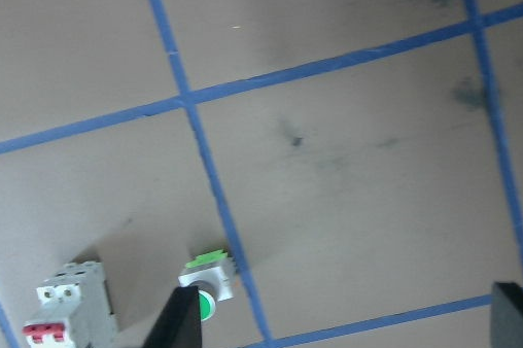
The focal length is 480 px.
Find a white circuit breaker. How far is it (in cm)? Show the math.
Pixel: (71, 328)
Edge pixels: (24, 327), (110, 307)
Apparent span = sqrt((110 - 24)**2 + (327 - 307)**2) = 88 px
Actual span ~ 7.4 cm
Distance = focal length * actual span / apparent span = 480 * 7.4 / 88 = 40.4 cm
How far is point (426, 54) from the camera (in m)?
0.384
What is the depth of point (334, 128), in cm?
39.9
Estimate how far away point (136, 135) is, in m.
0.407
